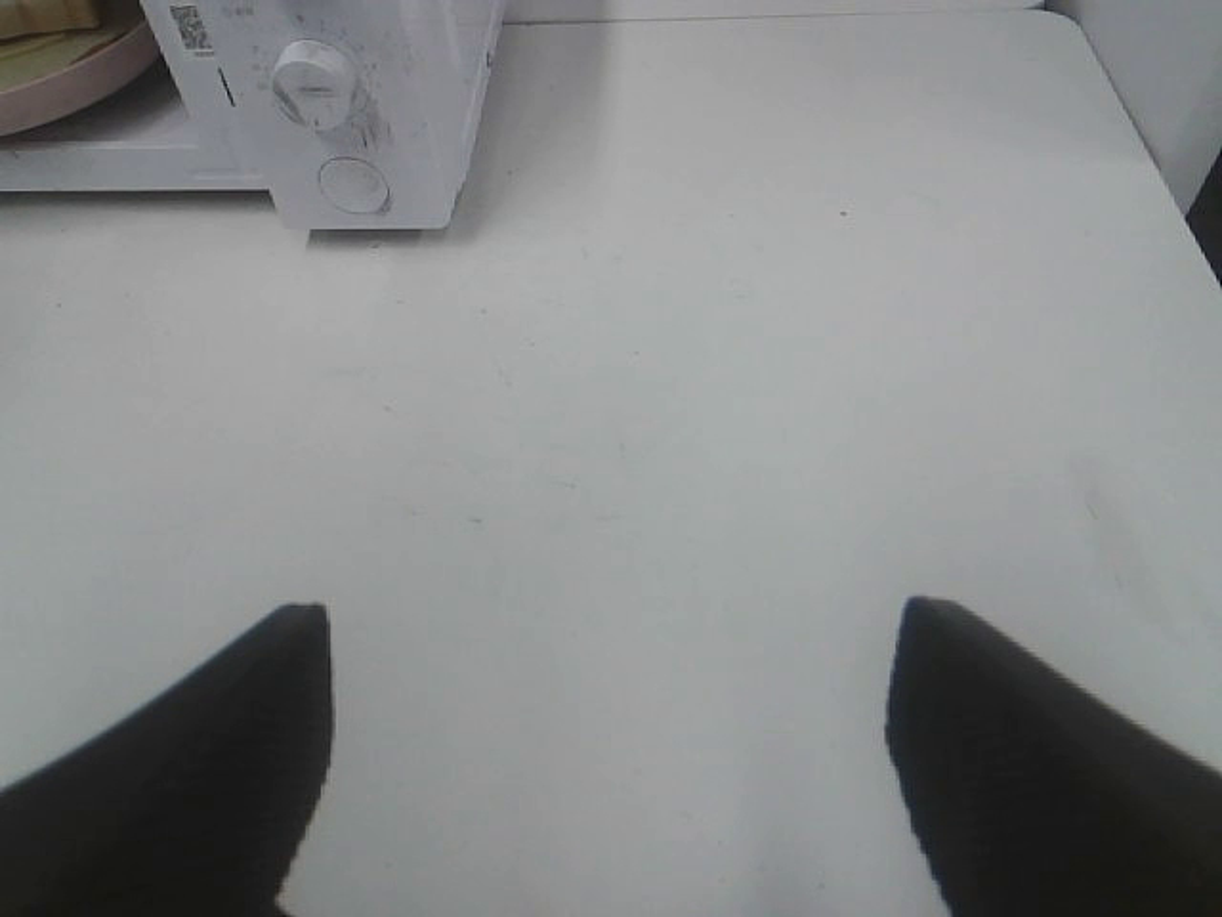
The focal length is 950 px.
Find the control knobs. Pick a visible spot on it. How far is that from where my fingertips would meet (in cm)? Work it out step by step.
Where the fingertips would meet: pixel (613, 669), depth ~ 12.0 cm
Control knobs: pixel (312, 81), depth ~ 43.8 cm
Ahead = object depth - fingertip depth = 43.8 - 12.0 = 31.8 cm
Right of the fingertips ~ -13.7 cm
Down from the fingertips ~ -18.6 cm
Total distance = sqrt(ahead**2 + right**2 + down**2) = sqrt(31.8**2 + (-13.7)**2 + (-18.6)**2) = 39.3 cm
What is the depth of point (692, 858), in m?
0.329
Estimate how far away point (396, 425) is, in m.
0.457
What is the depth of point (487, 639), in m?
0.383
